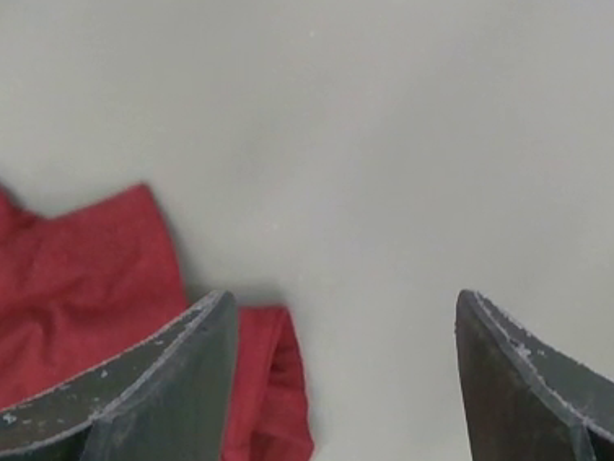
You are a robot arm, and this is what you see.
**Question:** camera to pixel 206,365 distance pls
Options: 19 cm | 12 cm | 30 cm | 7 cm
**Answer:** 12 cm

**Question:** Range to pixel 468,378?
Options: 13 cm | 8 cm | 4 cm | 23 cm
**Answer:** 13 cm

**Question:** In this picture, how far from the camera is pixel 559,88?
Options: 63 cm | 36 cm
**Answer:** 36 cm

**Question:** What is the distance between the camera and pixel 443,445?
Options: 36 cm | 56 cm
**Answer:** 36 cm

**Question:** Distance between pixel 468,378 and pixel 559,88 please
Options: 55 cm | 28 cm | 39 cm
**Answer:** 28 cm

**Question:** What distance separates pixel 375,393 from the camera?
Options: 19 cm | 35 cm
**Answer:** 35 cm

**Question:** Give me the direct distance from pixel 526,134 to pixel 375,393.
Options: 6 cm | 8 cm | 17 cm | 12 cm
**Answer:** 17 cm

